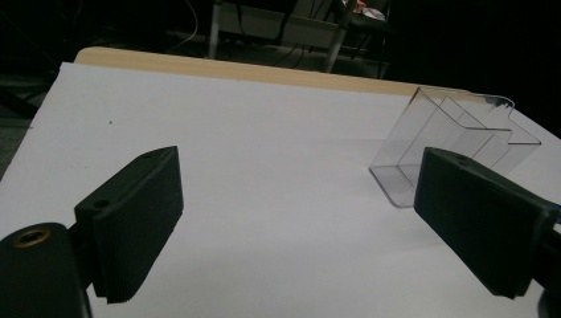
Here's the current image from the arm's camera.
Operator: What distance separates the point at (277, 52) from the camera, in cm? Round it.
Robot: 207 cm
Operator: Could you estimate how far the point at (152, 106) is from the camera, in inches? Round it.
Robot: 12 in
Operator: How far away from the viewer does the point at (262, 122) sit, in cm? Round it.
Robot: 34 cm
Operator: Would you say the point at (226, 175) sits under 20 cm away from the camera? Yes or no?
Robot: No
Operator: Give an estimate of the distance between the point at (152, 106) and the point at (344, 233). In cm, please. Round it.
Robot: 24 cm
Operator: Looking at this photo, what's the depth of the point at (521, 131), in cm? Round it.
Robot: 29 cm
